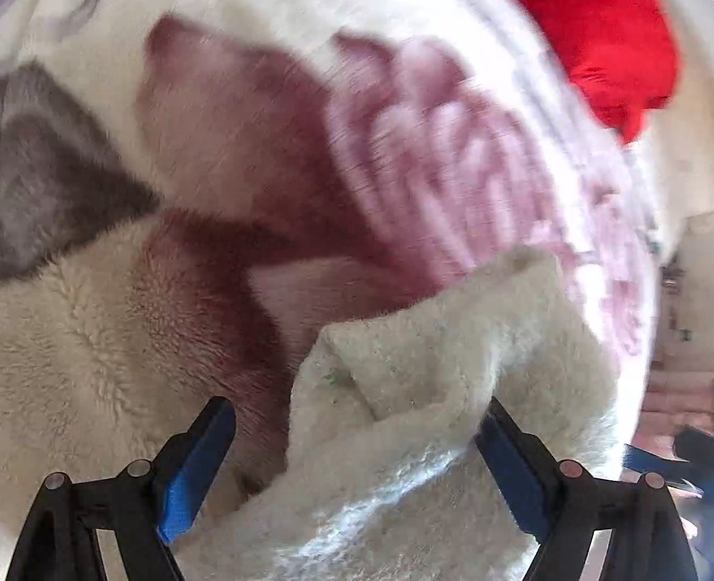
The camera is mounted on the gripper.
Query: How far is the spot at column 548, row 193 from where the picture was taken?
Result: 332 millimetres.
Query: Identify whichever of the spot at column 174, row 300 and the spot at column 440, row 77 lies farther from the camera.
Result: The spot at column 440, row 77.
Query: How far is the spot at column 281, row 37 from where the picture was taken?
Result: The depth is 163 millimetres.
